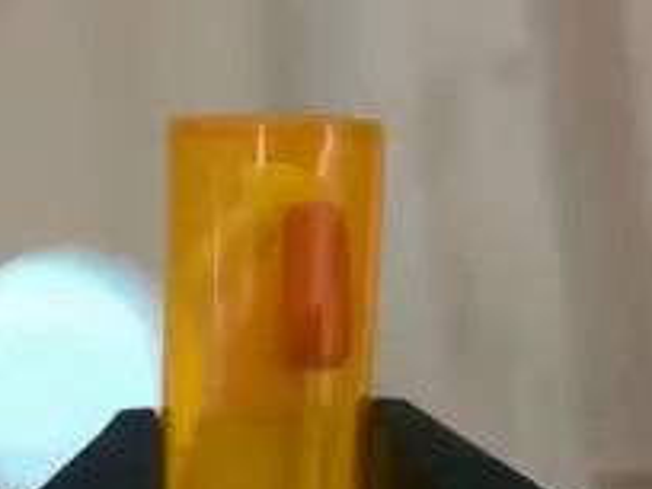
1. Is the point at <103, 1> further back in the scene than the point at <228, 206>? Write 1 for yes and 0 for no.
1
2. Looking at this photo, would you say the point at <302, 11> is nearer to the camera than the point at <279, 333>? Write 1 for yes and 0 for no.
0
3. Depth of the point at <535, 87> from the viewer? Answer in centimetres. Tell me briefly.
Estimated at 41.6 centimeters.
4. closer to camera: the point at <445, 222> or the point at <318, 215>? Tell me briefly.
Closer: the point at <318, 215>
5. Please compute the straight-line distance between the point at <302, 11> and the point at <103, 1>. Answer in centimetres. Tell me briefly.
Just about 16.6 centimeters.
